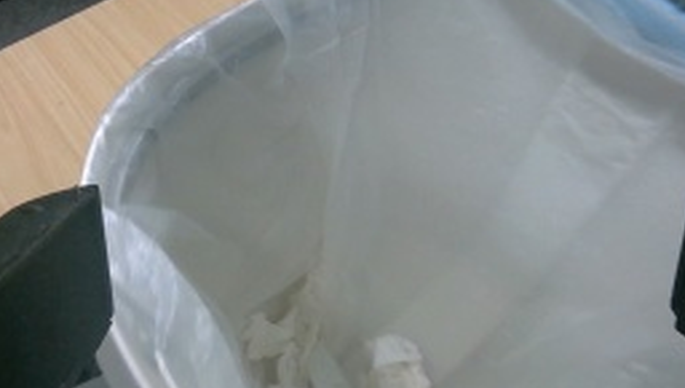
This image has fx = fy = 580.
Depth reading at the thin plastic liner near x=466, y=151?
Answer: ~11.0 inches
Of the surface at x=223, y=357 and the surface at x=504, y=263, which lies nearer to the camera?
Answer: the surface at x=223, y=357
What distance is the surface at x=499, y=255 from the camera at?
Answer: ~11.8 inches
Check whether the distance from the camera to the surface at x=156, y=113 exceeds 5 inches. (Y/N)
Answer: Y
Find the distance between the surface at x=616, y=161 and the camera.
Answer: ~9.3 inches
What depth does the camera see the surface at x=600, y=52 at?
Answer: ~8.4 inches
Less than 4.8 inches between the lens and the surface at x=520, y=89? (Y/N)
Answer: N
